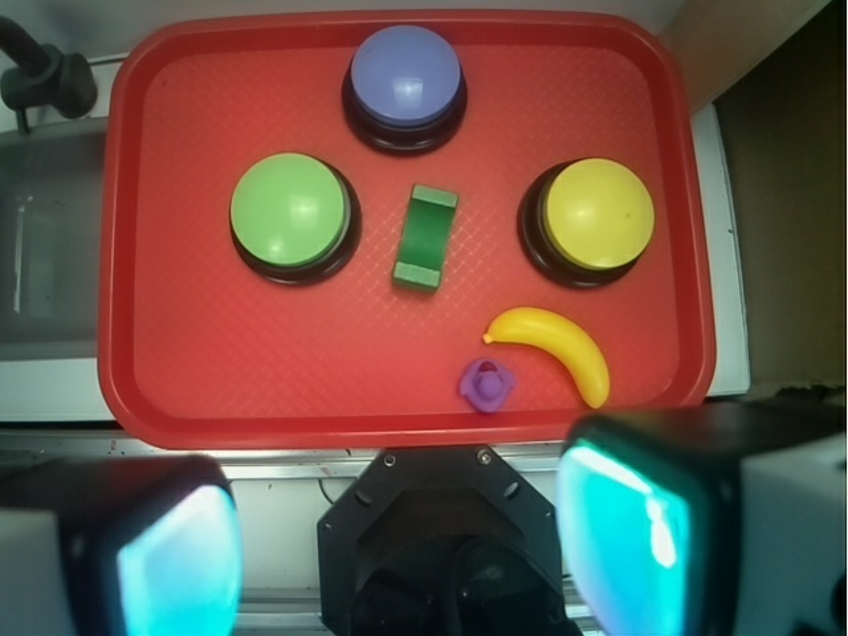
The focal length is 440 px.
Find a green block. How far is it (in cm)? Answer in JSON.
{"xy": [427, 237], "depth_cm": 28.6}
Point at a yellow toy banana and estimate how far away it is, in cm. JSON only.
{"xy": [557, 347], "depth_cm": 27.3}
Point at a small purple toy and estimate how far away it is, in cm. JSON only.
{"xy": [488, 384], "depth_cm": 27.0}
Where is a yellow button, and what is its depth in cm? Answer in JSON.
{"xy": [599, 213], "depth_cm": 26.3}
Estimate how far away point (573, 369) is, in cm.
27.7
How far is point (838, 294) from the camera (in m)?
0.24
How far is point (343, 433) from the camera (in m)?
0.28
